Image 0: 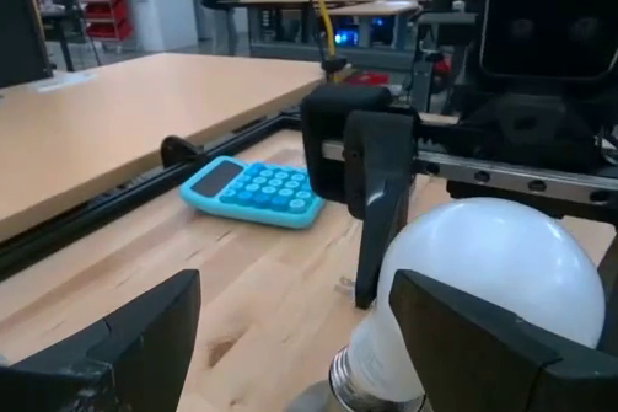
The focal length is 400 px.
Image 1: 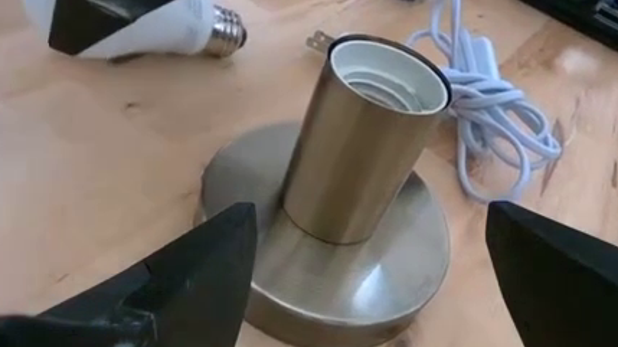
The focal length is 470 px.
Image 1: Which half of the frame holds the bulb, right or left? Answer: left
